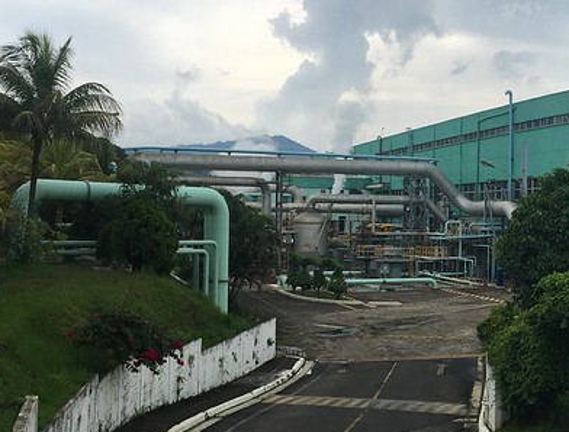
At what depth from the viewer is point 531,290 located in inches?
962

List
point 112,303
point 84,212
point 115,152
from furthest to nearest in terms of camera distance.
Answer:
point 115,152, point 84,212, point 112,303

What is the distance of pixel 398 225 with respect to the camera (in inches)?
3071

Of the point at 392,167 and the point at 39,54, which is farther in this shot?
the point at 392,167

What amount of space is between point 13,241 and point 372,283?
136ft

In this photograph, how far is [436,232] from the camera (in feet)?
228

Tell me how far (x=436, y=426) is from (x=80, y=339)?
29.4 ft

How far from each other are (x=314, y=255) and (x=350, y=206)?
6067 millimetres

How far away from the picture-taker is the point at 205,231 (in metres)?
32.8

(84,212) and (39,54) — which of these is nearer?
(39,54)

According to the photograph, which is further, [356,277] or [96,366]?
[356,277]

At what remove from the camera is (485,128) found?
7178cm

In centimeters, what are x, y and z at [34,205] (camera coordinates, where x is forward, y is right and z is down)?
(2604, -807, -33)

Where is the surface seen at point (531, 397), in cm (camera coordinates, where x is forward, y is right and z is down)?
(1578, 532, 393)

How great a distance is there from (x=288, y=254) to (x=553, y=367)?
5201 centimetres

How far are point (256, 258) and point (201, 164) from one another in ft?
65.4

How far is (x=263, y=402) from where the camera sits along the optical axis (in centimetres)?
2353

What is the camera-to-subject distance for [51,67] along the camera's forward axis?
23.5 m

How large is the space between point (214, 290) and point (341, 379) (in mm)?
7139

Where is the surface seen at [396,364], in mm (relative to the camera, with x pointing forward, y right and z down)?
(30645, 4613, 6098)

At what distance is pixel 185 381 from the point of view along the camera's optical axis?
22.5m

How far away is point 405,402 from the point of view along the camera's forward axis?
74.6 feet

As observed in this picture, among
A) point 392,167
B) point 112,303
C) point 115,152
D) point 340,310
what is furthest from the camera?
point 392,167
